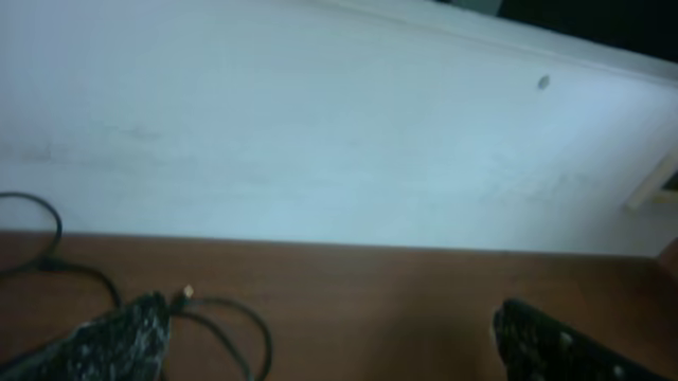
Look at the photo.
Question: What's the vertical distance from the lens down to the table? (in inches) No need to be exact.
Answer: roughly 16 in

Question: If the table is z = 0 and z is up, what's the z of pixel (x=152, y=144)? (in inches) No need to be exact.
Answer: roughly 6 in

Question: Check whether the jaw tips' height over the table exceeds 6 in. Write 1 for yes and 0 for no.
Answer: 1

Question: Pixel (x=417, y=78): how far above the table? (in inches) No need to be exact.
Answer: roughly 12 in

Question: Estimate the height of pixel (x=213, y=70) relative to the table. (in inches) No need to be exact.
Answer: roughly 11 in

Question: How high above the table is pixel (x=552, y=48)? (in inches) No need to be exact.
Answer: roughly 15 in

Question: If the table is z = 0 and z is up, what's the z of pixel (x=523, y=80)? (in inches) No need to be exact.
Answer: roughly 13 in

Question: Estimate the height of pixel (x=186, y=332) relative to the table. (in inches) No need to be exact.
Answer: roughly 0 in

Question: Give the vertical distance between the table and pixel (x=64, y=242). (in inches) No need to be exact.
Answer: roughly 0 in

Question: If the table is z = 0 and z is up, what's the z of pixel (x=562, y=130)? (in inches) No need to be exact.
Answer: roughly 11 in

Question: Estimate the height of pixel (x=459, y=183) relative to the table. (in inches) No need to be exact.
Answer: roughly 6 in

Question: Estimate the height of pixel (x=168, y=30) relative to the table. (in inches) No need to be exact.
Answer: roughly 12 in

